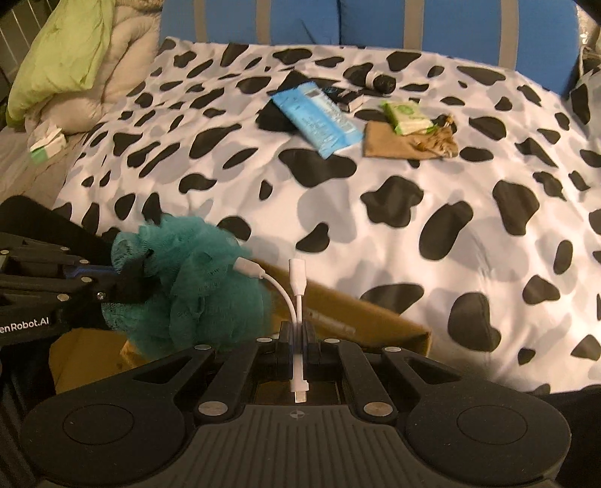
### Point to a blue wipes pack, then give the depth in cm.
(317, 116), 36.0 cm

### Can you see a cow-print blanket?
yep

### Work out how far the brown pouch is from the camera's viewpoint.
It's about 33.7 cm away.

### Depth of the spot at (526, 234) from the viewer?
The camera is 23.4 cm from the spot at (526, 234).

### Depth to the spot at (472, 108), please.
Roughly 37.5 cm from the viewpoint.

